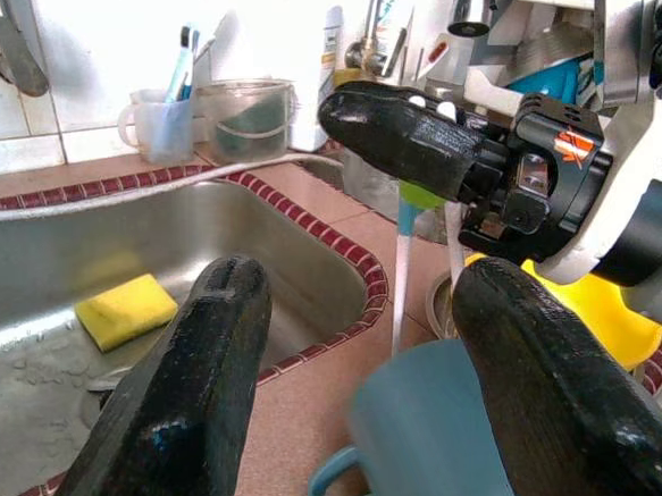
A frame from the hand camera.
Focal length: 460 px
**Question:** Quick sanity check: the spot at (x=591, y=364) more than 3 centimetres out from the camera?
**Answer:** Yep

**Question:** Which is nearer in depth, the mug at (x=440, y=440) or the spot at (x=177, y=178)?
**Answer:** mug at (x=440, y=440)

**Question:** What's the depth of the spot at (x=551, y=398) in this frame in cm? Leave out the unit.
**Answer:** 6.5

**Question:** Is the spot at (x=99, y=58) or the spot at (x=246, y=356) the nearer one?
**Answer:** spot at (x=246, y=356)

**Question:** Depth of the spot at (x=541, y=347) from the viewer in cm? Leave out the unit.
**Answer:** 7.0

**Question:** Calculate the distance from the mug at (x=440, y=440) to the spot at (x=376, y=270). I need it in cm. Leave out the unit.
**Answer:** 23.9

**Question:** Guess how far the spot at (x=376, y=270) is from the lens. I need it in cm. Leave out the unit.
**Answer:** 41.2

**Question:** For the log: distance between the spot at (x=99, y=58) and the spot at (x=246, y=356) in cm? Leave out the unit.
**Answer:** 54.5

